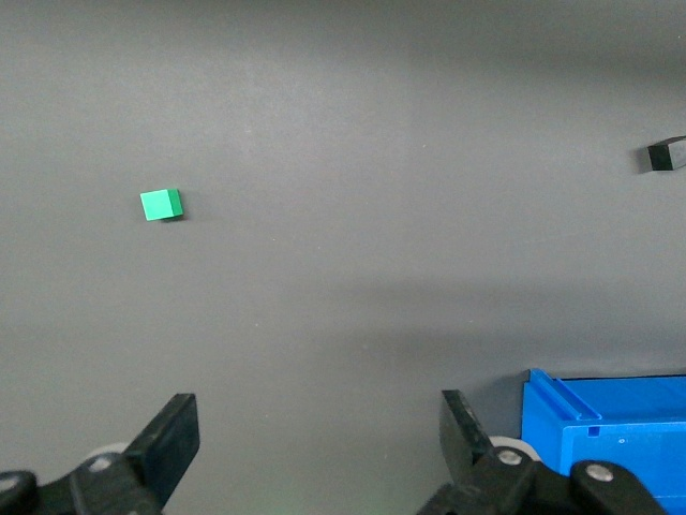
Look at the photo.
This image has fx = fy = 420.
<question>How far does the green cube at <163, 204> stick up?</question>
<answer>3.2 cm.</answer>
